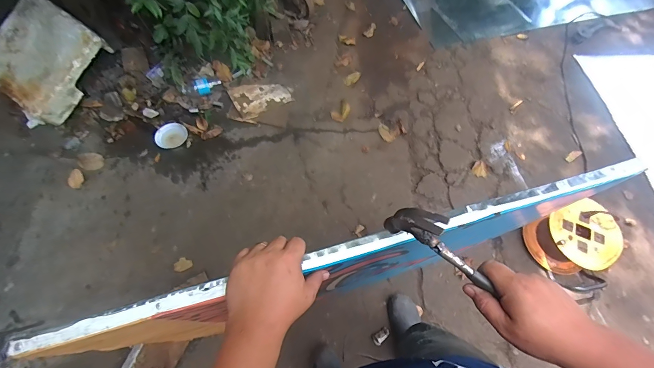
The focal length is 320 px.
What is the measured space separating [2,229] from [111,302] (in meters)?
0.592

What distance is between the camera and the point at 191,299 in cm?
39.8

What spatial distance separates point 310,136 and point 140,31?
120.6 cm

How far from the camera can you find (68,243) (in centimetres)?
129.7

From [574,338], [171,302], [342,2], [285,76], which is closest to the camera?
[574,338]

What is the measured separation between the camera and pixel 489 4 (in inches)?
88.03

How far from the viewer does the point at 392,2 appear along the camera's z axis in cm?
214.1

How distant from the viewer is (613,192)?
1570 millimetres

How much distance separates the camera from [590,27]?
6.886ft

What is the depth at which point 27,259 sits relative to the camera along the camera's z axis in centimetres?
126.4

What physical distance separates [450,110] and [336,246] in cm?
155.2

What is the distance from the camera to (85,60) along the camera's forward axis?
1420mm

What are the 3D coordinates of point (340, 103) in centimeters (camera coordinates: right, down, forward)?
(7.2, -43.9, 174.9)

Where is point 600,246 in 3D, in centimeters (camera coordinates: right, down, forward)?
(107.0, 24.5, 125.9)

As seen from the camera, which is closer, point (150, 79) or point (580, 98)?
point (150, 79)

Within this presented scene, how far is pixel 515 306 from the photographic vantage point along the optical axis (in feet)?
1.129

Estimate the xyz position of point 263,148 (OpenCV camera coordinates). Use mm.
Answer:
(-313, -173, 1573)

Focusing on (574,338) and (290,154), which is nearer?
(574,338)

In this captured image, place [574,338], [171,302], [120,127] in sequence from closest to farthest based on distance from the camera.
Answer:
[574,338], [171,302], [120,127]

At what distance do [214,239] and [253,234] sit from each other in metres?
0.164

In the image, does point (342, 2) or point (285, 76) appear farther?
point (342, 2)

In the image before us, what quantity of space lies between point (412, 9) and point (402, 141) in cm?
132.3

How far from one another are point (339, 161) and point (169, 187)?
79.6 cm
